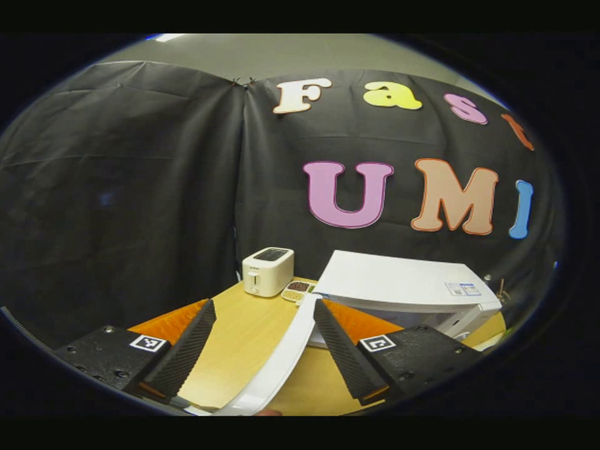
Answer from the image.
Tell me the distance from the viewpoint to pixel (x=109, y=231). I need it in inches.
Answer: 16.0
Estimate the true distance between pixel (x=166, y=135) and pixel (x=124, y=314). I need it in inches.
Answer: 30.2
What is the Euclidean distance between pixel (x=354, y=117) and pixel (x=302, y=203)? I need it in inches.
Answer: 16.4
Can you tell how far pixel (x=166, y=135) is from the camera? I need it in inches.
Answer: 20.5
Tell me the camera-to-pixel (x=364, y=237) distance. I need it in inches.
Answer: 26.7
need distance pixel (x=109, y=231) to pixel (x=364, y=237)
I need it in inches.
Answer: 33.7
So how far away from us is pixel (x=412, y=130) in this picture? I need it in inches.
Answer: 21.7
